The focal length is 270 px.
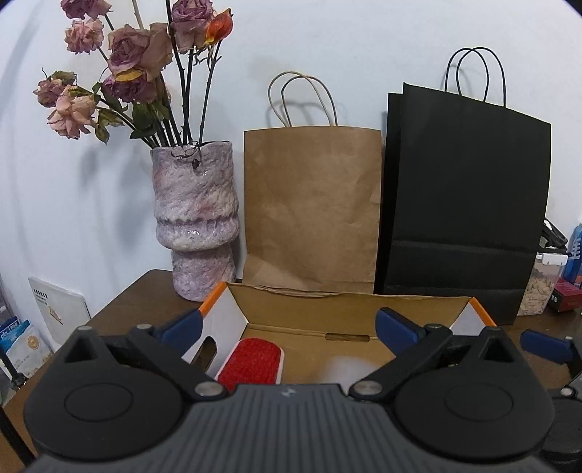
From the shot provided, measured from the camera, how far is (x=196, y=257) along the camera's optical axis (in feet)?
1.268

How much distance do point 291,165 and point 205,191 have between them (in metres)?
0.126

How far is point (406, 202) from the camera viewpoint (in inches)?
12.26

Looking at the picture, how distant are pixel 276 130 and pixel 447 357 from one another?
36.5cm

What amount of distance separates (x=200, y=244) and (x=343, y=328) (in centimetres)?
22.4

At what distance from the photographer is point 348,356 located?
12.06 inches

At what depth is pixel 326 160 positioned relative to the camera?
35.8 cm

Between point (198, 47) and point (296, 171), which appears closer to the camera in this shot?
point (198, 47)

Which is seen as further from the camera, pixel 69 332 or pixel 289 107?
pixel 69 332

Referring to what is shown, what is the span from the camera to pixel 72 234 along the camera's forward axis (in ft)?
1.867

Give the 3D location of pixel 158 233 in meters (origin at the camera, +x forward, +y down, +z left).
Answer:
(0.375, -0.014, 0.198)

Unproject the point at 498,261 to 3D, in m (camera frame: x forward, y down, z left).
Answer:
(0.305, 0.027, -0.301)

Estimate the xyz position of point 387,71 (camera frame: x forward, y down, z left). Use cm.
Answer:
(34.7, -27.0, -15.4)

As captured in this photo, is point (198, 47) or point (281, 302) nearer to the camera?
point (198, 47)

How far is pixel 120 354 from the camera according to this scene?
0.078 m

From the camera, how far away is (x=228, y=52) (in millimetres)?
370

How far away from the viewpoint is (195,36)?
21.1 centimetres

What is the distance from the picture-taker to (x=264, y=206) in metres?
0.404

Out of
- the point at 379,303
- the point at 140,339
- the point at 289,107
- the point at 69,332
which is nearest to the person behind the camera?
the point at 140,339

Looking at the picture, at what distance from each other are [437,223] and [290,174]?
212mm

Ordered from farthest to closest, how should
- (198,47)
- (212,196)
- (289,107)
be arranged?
(289,107) → (212,196) → (198,47)

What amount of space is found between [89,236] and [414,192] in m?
0.713

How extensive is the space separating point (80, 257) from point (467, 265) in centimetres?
87.4
